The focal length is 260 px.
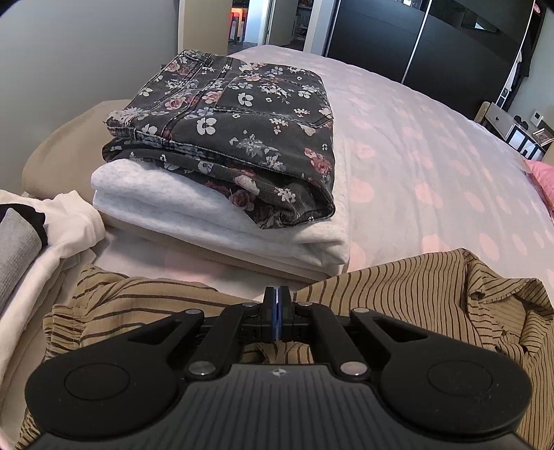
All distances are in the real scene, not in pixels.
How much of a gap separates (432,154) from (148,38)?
117.3 centimetres

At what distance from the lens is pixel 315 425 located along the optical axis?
4.1cm

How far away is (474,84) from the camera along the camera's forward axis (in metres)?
1.042

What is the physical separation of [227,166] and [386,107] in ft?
2.038

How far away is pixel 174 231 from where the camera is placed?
206 mm

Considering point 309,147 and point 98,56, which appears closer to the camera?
point 309,147

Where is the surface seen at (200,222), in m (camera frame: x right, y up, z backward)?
(-0.069, 0.008, -0.205)

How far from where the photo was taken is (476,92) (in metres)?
1.064

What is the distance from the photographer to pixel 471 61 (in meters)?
0.962

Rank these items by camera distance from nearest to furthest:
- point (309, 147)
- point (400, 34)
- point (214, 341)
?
point (214, 341)
point (309, 147)
point (400, 34)

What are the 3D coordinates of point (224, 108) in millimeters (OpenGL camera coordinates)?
(-50, 106, -198)

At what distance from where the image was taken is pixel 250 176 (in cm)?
17.4

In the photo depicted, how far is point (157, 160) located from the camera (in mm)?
179

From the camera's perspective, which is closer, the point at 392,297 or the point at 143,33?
the point at 392,297

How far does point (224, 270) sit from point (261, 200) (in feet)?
0.365

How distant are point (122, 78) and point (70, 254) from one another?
103.1cm

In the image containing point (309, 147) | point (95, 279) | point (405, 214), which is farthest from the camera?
point (405, 214)

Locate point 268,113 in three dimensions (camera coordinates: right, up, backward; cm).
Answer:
(-1.4, 10.7, -21.4)

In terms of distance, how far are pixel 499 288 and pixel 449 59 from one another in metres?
1.494

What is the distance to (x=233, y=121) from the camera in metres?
0.184

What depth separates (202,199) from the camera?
18.6cm

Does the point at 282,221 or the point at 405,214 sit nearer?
the point at 282,221

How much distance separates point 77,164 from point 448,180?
0.663 m
